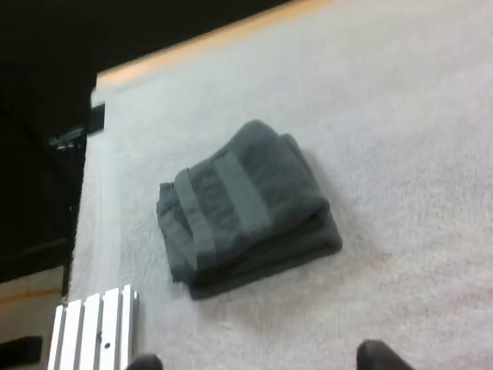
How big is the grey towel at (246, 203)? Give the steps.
Actual span ~ 15.6 cm
Edges: (163, 233), (314, 179)
Span in the image = sqrt((314 - 163)**2 + (233 - 179)**2) = 160 px
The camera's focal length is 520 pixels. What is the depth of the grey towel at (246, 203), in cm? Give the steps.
Distance = focal length * actual span / span in the image = 520 * 15.6 / 160 = 50.7 cm
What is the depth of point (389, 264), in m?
0.438
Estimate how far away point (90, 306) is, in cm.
48.6
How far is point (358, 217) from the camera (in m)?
0.478
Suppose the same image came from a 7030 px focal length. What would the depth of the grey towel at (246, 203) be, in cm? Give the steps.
Distance = focal length * actual span / span in the image = 7030 * 15.6 / 160 = 685.4 cm
